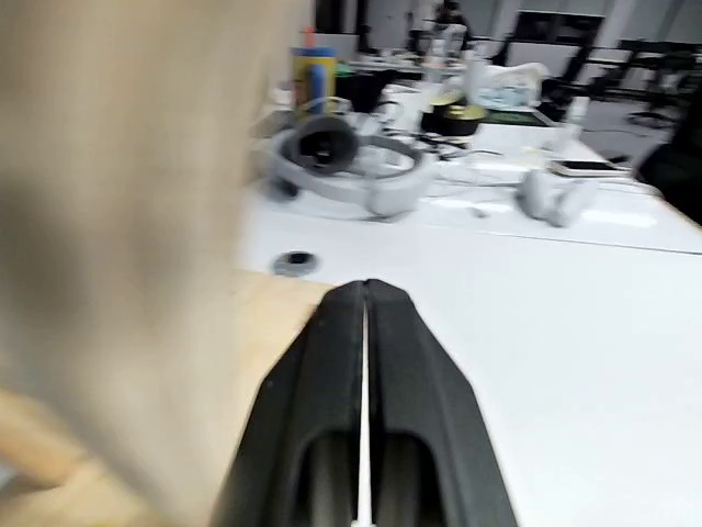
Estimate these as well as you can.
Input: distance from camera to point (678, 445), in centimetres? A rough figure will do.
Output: 24
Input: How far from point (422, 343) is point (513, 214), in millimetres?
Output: 562
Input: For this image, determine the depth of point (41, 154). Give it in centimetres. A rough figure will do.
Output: 7
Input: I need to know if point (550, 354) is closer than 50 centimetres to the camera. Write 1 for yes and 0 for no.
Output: 1
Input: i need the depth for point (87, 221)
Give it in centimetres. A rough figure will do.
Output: 8
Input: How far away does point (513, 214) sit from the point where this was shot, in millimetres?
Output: 559
